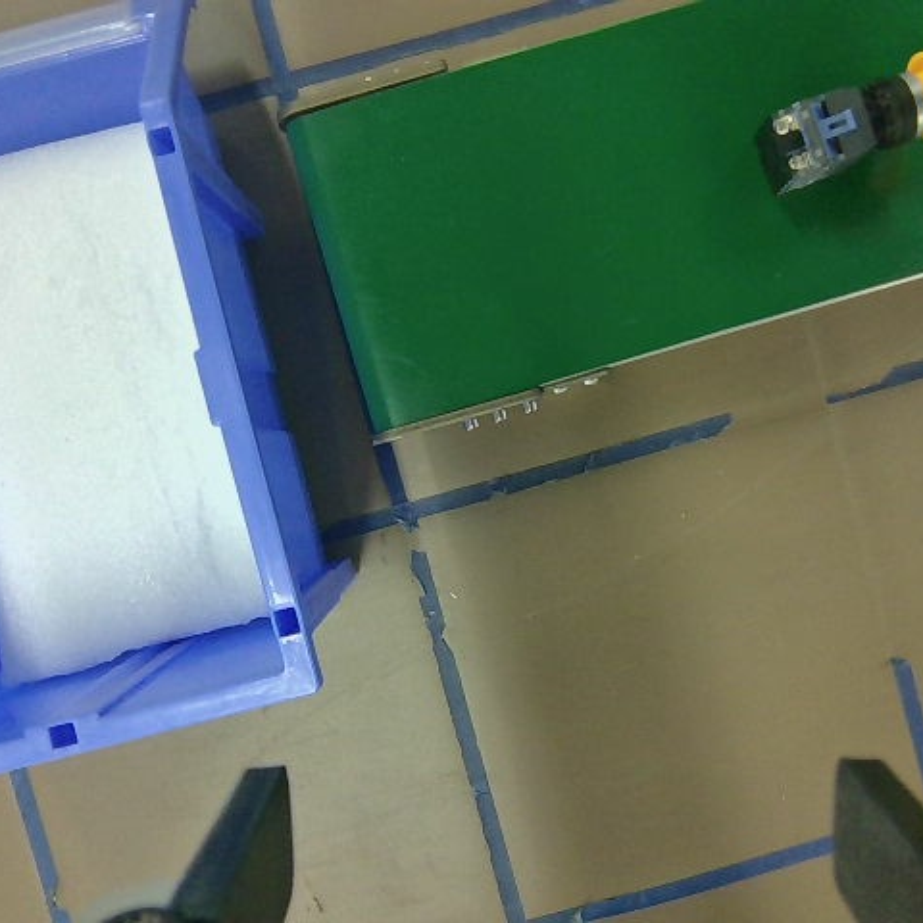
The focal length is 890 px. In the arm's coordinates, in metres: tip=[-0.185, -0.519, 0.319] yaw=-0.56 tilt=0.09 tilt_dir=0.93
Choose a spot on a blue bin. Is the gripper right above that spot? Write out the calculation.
Blue bin: pixel (102, 68)
Going straight down, the gripper lands at: (505, 557)
Gap right in the picture ≈ -0.185 m
Gap up in the picture ≈ 0.235 m
Picture right, in the arm's axes = (cos(yaw), sin(yaw)) = (cos(-0.56), sin(-0.56)) = (0.847, -0.531)
Picture up, in the arm's axes = (-sin(yaw), cos(yaw)) = (0.531, 0.847)
Move = gap right × picture right + gap up × picture up = -0.185 × (0.847, -0.531) + 0.235 × (0.531, 0.847) = (-0.032, 0.297) m
Goal = tip + move = (-0.185, -0.519) + (-0.032, 0.297) = (-0.217, -0.222) m
Length of the move = √((-0.032)² + 0.297²) = 0.299 m
Lined up (within 0.02 m)? 0.299 ≥ 0.02, so no
